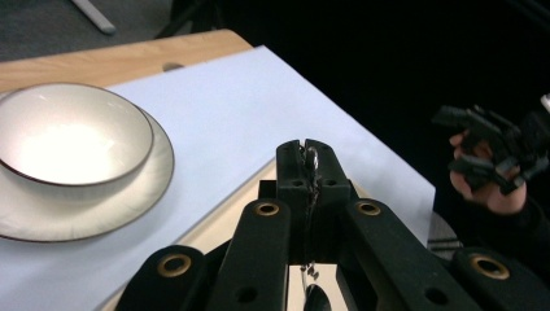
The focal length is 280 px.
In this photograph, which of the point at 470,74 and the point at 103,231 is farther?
the point at 470,74

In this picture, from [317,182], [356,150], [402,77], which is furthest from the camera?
[402,77]

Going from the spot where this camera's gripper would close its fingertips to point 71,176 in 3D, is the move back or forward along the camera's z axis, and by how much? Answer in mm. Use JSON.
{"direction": "forward", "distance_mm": 126}

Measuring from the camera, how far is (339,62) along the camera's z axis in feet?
3.673

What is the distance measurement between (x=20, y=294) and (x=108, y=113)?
0.161m

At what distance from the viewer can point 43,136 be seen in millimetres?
241

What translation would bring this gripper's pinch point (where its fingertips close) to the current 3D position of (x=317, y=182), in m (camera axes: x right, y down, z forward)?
(0.003, 0.000, -0.030)

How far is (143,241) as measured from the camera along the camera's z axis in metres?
0.270

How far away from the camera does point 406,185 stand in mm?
554

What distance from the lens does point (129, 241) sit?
0.264m

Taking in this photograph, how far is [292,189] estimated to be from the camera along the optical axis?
0.082m

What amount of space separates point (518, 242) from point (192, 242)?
461mm

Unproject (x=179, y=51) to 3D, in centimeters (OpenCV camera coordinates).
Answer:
(-18.0, -19.8, 53.0)

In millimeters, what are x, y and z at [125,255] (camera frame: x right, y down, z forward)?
(-137, 91, 255)

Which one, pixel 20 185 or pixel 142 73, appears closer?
pixel 20 185

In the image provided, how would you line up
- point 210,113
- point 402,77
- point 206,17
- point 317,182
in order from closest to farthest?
1. point 317,182
2. point 210,113
3. point 402,77
4. point 206,17

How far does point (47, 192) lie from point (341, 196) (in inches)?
8.82

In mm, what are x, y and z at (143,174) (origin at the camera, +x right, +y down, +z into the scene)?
(-140, 20, 300)

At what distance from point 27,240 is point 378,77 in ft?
3.484

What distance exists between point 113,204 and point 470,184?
46.2 cm

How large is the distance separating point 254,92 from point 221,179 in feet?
0.720

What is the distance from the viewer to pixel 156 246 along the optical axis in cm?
27.3

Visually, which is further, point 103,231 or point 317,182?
point 103,231

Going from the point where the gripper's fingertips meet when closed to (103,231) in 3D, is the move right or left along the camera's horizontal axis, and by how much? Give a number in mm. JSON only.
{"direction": "left", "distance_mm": 155}

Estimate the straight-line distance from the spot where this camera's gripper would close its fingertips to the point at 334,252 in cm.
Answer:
3.7

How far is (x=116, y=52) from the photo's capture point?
449mm

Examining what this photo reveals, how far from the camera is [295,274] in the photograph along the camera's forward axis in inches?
12.55
